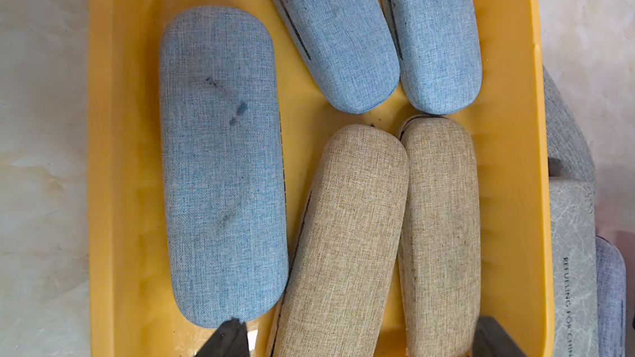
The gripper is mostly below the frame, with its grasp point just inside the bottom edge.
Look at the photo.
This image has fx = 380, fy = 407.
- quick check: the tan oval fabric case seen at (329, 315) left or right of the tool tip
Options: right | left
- left
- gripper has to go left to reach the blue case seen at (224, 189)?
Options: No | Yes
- Yes
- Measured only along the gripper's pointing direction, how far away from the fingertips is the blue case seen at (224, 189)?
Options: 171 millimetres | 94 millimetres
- 94 millimetres
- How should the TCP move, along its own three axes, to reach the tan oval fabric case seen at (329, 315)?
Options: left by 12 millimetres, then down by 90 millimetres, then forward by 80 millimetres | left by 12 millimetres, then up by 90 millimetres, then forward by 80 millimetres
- left by 12 millimetres, then down by 90 millimetres, then forward by 80 millimetres
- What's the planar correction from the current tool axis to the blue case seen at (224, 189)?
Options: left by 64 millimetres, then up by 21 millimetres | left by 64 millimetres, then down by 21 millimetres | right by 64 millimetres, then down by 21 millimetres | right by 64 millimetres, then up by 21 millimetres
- left by 64 millimetres, then down by 21 millimetres
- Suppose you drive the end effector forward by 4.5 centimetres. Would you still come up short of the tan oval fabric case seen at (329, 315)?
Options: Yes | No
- Yes
